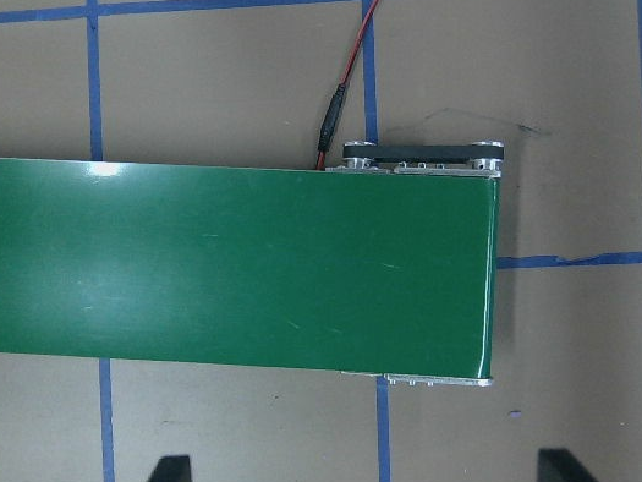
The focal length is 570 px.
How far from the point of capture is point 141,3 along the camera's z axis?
504 millimetres

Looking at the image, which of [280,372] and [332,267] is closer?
[332,267]

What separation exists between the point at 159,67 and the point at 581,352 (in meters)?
0.448

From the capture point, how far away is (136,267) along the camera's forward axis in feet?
1.433

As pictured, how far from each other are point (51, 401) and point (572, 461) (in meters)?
0.488

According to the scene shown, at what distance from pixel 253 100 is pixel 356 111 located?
0.091 metres

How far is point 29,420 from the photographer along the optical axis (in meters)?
0.507

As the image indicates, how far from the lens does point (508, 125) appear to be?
1.617 feet

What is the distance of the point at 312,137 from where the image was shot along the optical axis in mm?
499

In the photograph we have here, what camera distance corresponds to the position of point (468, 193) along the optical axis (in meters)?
0.426

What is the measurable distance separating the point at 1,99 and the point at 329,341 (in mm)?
365

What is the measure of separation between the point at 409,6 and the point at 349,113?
10.6cm

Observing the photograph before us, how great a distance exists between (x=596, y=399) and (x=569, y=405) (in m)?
0.024

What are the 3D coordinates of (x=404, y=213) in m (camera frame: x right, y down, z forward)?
(0.063, -0.021, 0.429)

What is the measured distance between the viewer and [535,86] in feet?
1.614

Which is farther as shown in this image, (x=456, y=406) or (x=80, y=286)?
(x=456, y=406)

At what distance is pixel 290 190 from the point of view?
0.432 meters

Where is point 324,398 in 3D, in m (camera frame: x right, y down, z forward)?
(0.003, 0.139, 0.498)

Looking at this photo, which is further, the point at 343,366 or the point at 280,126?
the point at 280,126

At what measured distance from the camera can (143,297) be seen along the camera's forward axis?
1.433ft

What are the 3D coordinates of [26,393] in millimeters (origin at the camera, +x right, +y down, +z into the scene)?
(-266, 137, 507)
